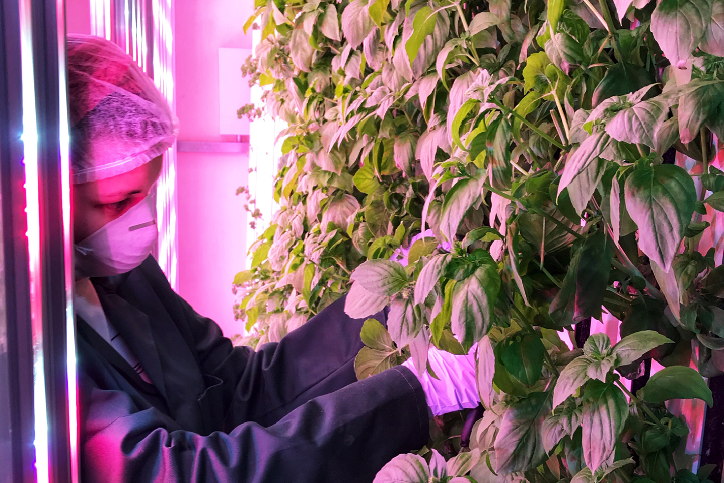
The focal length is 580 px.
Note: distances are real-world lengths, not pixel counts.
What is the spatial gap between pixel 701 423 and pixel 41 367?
0.75m

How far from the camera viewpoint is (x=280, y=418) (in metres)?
1.31

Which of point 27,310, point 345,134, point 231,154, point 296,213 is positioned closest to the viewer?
point 27,310

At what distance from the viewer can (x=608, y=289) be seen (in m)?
0.66

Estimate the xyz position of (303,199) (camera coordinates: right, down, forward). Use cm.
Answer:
(-17, -12, 164)

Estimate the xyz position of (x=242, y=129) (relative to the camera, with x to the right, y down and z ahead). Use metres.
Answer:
(-0.69, -0.65, 3.38)

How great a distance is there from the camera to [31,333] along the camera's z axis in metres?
0.56

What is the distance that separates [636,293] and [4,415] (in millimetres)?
714

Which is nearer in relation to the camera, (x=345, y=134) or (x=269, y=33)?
(x=345, y=134)

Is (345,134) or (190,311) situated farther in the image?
(190,311)

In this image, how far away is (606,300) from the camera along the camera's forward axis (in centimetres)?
68

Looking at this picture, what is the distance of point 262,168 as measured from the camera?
2682 mm

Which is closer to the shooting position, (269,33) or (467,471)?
(467,471)

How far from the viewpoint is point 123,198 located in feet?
3.02

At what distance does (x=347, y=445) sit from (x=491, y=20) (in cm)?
65

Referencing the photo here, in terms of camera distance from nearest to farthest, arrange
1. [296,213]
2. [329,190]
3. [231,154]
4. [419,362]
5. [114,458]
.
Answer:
1. [419,362]
2. [114,458]
3. [329,190]
4. [296,213]
5. [231,154]

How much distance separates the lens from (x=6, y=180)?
20.2 inches

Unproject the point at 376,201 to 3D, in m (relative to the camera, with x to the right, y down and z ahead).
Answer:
(0.03, -0.08, 1.24)

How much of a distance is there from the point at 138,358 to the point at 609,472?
0.85m

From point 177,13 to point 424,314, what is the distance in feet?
10.1

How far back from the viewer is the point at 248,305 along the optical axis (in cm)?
208

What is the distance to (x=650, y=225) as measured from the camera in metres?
0.43

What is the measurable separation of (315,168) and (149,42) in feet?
3.72
